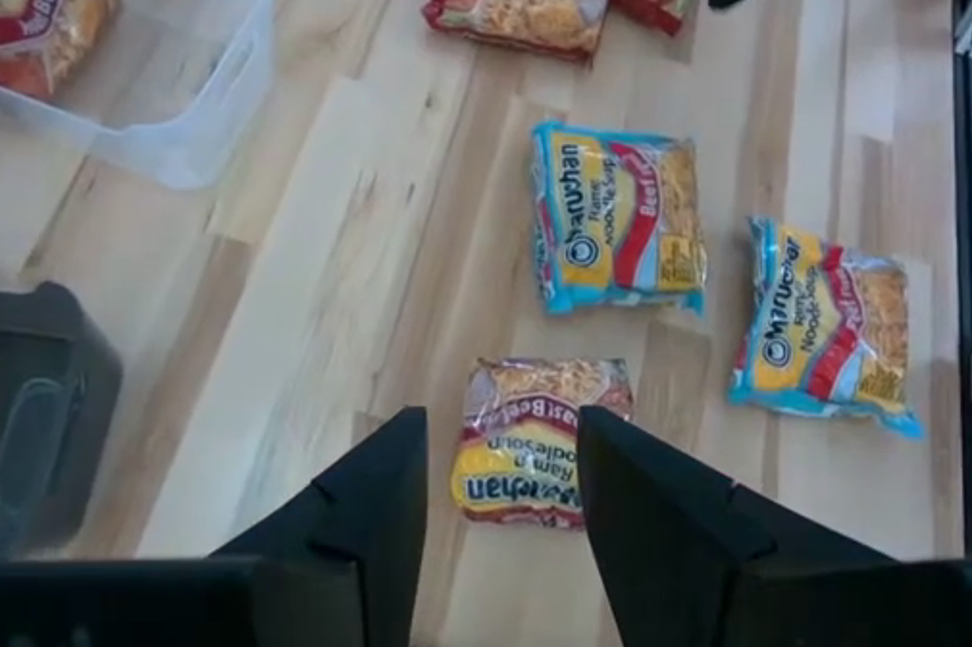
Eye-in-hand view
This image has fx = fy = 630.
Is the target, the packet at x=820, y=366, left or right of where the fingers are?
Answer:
right
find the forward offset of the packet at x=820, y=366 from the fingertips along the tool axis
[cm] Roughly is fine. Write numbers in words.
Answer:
twenty-seven centimetres
